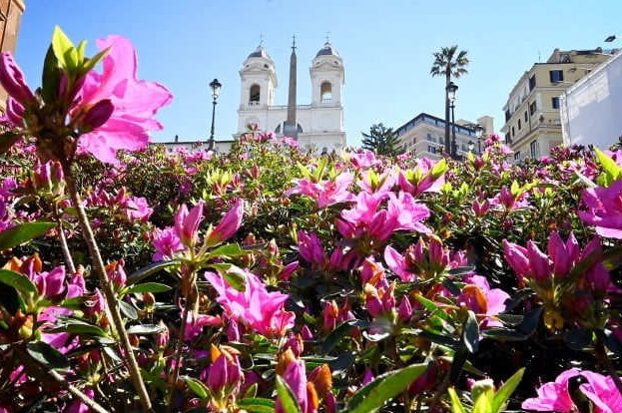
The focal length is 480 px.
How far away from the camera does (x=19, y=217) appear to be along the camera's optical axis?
7.77 feet

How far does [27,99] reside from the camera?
0.69 meters

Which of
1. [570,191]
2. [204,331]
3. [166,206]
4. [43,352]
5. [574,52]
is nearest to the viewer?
[43,352]

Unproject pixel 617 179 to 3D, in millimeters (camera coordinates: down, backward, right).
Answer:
(-54, -1121, 640)

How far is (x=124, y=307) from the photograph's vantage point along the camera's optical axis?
97 centimetres

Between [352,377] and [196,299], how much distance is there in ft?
1.63

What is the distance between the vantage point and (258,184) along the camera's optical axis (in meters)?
3.62

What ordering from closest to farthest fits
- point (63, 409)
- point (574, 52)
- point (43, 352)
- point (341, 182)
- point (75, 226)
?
point (43, 352) → point (63, 409) → point (341, 182) → point (75, 226) → point (574, 52)

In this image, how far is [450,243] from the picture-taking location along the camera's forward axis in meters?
2.58

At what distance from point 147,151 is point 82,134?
13.5 feet

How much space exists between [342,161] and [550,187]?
141 cm

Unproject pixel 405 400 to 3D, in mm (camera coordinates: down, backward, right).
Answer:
(430, -1079, 205)

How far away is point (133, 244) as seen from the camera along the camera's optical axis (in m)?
2.54

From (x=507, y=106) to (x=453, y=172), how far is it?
53706 millimetres

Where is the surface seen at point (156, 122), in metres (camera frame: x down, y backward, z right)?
(-0.15, -0.88, -0.29)

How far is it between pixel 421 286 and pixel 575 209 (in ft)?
6.44

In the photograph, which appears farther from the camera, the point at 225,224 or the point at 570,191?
the point at 570,191

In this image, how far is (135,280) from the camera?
984 mm

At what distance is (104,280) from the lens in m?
0.71

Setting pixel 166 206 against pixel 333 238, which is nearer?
pixel 333 238

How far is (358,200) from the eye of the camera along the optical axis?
5.01 feet

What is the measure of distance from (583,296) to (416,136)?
6808 cm

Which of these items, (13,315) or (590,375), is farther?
(590,375)
